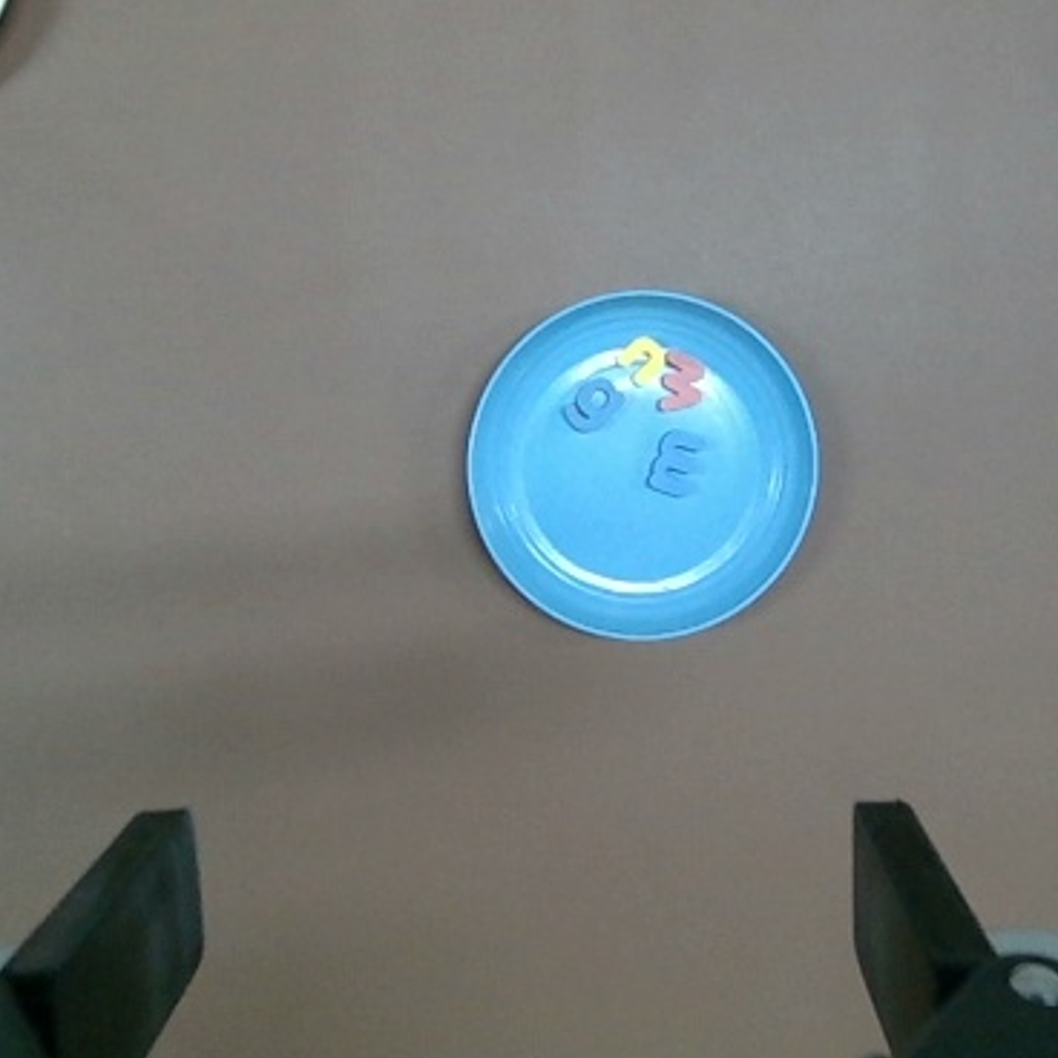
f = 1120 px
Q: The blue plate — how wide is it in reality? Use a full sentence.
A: Side to side, the width of the blue plate is about 19.6 cm.
